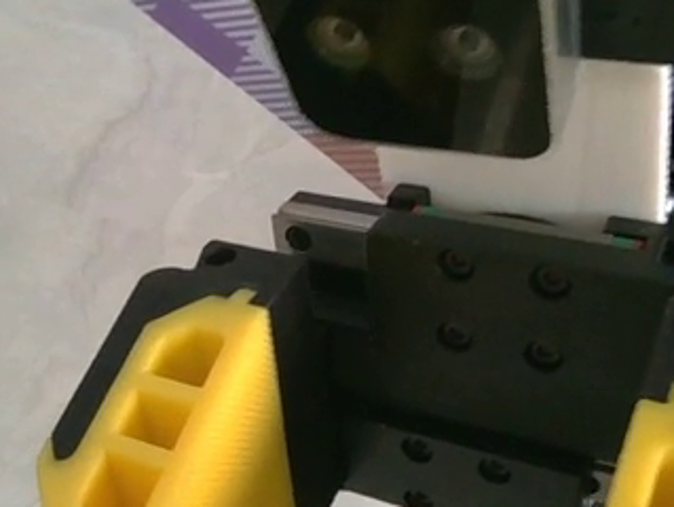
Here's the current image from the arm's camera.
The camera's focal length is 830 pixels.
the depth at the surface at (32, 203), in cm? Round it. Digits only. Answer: 49
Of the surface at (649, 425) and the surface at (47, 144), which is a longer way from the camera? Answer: surface at (47, 144)
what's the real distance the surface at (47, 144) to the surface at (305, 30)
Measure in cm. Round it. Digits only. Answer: 45
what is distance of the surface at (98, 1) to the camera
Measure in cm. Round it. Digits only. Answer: 64
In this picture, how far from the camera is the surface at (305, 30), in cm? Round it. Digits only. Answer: 12
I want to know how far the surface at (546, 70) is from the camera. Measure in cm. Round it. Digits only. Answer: 11
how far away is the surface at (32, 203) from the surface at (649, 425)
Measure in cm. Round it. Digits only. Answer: 45
